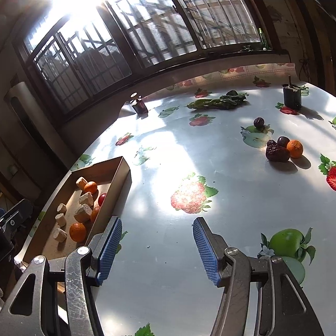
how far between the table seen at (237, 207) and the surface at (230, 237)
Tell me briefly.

About 4.4 cm.

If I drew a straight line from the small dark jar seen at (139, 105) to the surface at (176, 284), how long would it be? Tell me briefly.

Best guess: 69.1 cm.

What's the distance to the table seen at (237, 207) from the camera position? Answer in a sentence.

Its depth is about 19.2 cm.

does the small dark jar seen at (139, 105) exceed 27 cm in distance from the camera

Yes

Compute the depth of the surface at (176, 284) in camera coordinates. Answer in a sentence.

I'd estimate 14.3 cm.

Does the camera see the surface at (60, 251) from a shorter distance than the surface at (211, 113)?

Yes

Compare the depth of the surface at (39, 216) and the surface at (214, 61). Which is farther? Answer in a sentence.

The surface at (214, 61) is the more distant one.

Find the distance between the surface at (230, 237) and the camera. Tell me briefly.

Roughly 16.5 cm.

